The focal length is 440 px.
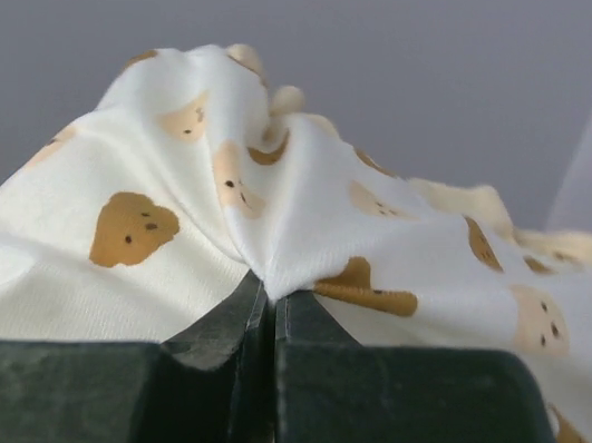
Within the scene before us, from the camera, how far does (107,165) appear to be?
0.172 m

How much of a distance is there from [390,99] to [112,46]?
375 mm

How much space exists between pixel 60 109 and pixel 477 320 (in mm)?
667

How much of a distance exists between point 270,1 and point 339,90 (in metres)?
0.146

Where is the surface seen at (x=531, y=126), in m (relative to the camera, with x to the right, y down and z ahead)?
(0.332, -0.135, 0.612)

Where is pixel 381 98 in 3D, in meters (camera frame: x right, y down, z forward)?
(0.117, -0.168, 0.594)

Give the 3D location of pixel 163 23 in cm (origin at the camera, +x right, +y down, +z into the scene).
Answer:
(-16.4, -24.5, 53.4)

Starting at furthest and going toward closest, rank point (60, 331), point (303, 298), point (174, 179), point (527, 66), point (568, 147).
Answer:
1. point (568, 147)
2. point (527, 66)
3. point (174, 179)
4. point (60, 331)
5. point (303, 298)

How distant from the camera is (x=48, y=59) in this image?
0.576m

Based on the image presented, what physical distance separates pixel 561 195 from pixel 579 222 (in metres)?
0.061

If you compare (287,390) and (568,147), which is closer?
(287,390)

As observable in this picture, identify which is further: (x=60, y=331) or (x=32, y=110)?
(x=32, y=110)

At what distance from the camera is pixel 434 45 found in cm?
53.5

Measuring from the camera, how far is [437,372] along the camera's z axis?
0.107ft

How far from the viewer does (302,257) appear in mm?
123

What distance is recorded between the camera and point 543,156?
0.648 metres

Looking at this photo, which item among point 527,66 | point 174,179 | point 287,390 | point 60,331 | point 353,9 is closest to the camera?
point 287,390

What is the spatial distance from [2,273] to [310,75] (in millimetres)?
487

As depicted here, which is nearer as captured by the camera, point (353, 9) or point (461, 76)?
point (353, 9)

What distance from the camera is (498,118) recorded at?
607 millimetres

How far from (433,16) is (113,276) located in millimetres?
500

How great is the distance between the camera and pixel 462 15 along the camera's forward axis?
506 mm

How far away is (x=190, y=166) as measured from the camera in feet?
0.536
